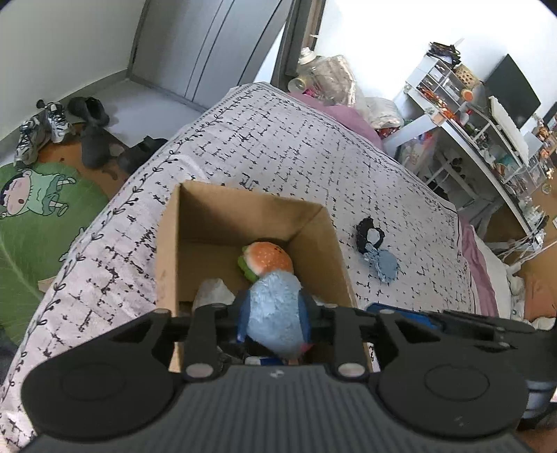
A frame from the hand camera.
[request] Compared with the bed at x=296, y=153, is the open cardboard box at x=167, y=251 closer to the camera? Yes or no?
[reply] yes
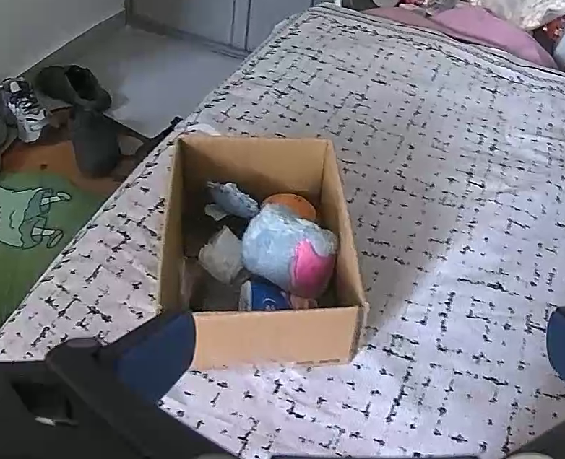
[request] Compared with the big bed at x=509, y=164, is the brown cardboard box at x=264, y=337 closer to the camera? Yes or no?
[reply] yes
